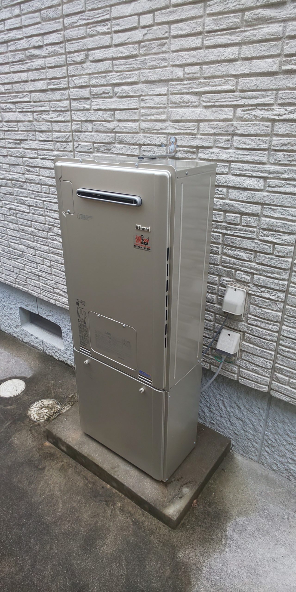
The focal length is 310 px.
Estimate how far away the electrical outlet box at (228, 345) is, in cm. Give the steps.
Edge pixels: (230, 330), (225, 356)
Actual span ≈ 11.0 cm
Apparent span = √((230 − 225)² + (356 − 330)²) = 26 px
Depth = focal length × actual span ÷ apparent span = 310 × 11.0 ÷ 26 = 131.2 cm
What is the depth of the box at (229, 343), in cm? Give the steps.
Edge pixels: (230, 330), (225, 356)
Actual span ≈ 11.0 cm
Apparent span = √((230 − 225)² + (356 − 330)²) = 26 px
Depth = focal length × actual span ÷ apparent span = 310 × 11.0 ÷ 26 = 131.2 cm
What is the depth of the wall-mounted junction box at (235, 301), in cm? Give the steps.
Edge pixels: (238, 287), (231, 314)
Actual span ≈ 10.7 cm
Apparent span = √((238 − 231)² + (314 − 287)²) = 28 px
Depth = focal length × actual span ÷ apparent span = 310 × 10.7 ÷ 28 = 118.5 cm
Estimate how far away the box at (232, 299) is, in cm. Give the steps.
Edge pixels: (238, 287), (231, 314)
Actual span ≈ 10.7 cm
Apparent span = √((238 − 231)² + (314 − 287)²) = 28 px
Depth = focal length × actual span ÷ apparent span = 310 × 10.7 ÷ 28 = 118.5 cm
